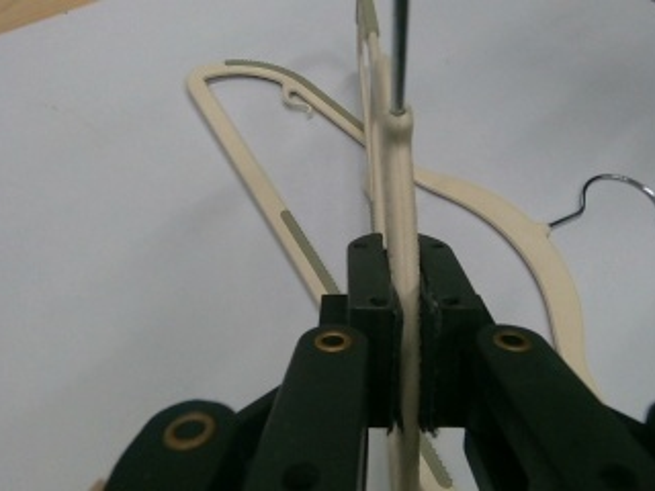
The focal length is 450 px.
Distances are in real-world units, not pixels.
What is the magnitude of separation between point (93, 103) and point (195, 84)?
2.53 inches

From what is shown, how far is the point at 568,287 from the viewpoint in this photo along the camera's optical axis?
8.50 inches

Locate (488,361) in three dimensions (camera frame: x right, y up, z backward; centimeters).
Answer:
(2.5, -1.8, -6.7)

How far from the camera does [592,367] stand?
0.196 metres

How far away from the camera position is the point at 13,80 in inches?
11.73

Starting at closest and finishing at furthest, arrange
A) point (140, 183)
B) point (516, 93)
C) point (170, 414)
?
point (170, 414) → point (140, 183) → point (516, 93)

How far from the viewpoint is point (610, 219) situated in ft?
0.790

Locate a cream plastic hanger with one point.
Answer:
(402, 195)

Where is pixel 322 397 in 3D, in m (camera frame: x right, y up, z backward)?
(-0.001, -0.021, -0.060)

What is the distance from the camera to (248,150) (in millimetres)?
266

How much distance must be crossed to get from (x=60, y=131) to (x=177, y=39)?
10.9cm

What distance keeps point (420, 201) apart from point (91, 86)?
226mm

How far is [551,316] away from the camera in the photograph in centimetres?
20.8

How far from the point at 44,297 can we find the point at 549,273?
24.6cm

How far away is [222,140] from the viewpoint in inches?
10.55

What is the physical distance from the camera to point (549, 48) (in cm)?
32.7

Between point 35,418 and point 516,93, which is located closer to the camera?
point 35,418

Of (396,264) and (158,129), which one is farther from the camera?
(158,129)
